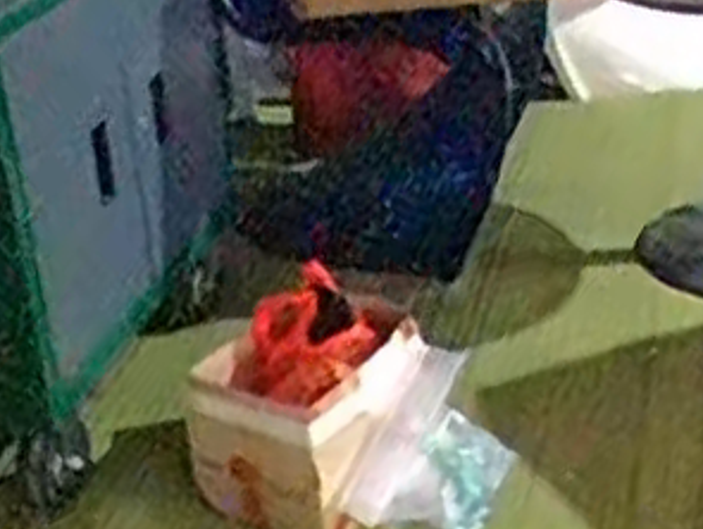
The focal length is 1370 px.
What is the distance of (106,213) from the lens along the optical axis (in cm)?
177.9

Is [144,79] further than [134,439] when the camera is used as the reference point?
Yes

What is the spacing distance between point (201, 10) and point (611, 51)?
0.917 meters

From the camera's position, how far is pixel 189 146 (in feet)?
6.421

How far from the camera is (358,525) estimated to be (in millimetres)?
1597

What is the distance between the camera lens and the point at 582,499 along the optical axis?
1856 millimetres

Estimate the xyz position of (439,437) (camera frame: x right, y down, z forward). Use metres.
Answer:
(0.105, 0.208, 1.681)

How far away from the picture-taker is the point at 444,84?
2.365m

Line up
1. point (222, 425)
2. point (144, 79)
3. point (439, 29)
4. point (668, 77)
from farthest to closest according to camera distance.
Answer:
1. point (668, 77)
2. point (439, 29)
3. point (144, 79)
4. point (222, 425)

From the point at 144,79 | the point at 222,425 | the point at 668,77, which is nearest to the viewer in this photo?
the point at 222,425

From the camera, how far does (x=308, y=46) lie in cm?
234.0

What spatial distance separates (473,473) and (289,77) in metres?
0.996

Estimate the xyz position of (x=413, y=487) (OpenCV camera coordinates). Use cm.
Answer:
(7.1, 25.9, 161.8)

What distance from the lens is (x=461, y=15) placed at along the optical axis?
7.190 ft

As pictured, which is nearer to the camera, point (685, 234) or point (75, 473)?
point (75, 473)

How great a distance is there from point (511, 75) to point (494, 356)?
1.801 ft

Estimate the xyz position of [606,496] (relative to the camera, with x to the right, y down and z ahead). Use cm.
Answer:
(33.0, 30.2, 183.7)

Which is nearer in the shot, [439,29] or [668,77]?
[439,29]

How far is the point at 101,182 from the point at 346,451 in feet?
1.603

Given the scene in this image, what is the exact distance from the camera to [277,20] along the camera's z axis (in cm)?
225.0

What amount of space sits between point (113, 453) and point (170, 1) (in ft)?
2.283

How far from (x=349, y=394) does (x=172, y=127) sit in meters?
0.598

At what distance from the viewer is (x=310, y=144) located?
8.671 feet
